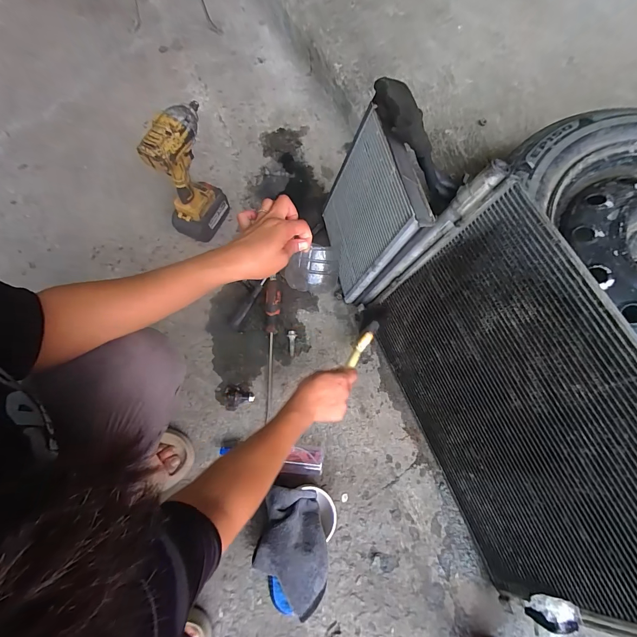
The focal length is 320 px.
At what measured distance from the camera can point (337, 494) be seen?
0.606 m

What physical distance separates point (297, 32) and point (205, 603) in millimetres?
1355

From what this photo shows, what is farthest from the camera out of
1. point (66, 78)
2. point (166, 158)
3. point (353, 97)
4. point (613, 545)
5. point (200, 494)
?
point (66, 78)

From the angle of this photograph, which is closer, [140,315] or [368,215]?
[140,315]

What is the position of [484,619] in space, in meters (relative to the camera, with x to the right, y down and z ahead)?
(0.281, 0.510, 0.548)

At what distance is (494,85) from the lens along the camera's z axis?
31.71 inches

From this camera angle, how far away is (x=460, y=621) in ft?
1.797

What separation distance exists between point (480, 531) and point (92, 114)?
51.24 inches

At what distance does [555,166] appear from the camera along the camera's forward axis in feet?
1.682

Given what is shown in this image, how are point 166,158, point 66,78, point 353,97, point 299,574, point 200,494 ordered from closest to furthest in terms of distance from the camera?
point 200,494 → point 299,574 → point 166,158 → point 353,97 → point 66,78

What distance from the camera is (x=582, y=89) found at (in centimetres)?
83.5

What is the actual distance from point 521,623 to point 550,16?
55.95 inches

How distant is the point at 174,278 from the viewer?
0.345 meters

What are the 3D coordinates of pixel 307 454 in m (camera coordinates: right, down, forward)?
(-0.020, 0.258, 0.612)

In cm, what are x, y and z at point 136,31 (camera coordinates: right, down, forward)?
(-55.5, -87.5, 98.6)

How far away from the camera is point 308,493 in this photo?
56.9cm

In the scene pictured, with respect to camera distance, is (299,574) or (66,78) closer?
(299,574)

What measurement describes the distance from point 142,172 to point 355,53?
642 millimetres

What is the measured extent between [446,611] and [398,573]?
94mm

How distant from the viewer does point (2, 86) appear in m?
0.878

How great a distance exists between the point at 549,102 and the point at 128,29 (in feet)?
3.999

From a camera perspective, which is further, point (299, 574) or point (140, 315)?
point (299, 574)

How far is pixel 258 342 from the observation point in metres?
0.695
